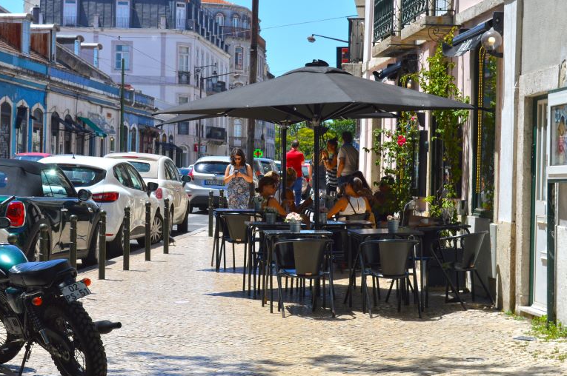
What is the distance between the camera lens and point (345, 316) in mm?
11462

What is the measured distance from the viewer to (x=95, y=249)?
54.2ft

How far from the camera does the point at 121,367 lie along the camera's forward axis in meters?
8.33

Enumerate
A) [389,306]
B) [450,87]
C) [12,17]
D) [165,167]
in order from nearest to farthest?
[389,306] < [450,87] < [165,167] < [12,17]

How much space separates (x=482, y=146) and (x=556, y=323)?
378 centimetres

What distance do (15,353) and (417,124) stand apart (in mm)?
10756

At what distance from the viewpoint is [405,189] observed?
1802 centimetres

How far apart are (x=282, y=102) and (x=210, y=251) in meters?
8.19

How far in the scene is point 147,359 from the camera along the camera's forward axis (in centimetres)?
870

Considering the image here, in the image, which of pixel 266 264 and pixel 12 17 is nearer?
pixel 266 264

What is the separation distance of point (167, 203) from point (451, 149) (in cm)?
759

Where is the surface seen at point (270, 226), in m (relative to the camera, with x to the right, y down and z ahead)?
(-0.15, 0.45, 13.37)

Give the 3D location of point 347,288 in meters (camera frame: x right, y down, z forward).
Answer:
(0.73, 1.14, 12.97)

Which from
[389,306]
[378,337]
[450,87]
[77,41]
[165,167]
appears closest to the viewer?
[378,337]

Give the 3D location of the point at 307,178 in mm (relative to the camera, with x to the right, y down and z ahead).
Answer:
(610, -259, 29310)

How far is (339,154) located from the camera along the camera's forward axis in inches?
719

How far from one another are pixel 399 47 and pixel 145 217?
5.00 m

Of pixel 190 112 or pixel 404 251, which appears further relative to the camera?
pixel 190 112

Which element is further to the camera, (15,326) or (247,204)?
(247,204)

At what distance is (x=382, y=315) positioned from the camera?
1157 centimetres

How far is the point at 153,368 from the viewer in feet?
27.4

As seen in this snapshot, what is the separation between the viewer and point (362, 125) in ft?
81.3

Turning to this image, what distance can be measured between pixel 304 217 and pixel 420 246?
14.2 ft
